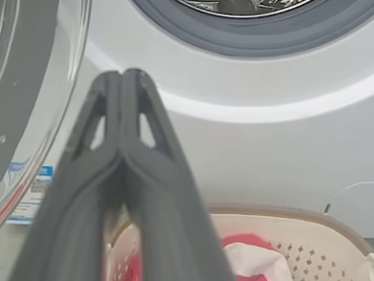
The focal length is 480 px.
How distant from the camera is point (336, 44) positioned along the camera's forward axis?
21.48 inches

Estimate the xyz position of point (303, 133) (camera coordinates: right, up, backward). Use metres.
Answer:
(0.139, 0.010, -0.604)

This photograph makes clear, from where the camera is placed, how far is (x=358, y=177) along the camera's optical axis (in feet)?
2.171

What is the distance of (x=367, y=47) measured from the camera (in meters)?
0.549

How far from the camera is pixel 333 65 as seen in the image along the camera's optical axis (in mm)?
563

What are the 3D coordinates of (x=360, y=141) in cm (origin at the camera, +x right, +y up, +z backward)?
(21.1, 0.1, -61.9)

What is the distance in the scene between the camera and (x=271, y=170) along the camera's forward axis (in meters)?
0.643

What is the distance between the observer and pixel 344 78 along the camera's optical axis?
1.882ft

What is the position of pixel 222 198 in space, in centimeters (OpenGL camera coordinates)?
(4.5, -7.5, -67.1)

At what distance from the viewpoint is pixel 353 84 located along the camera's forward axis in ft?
1.901

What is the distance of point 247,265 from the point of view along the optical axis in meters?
0.592

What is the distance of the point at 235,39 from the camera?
53.7 cm
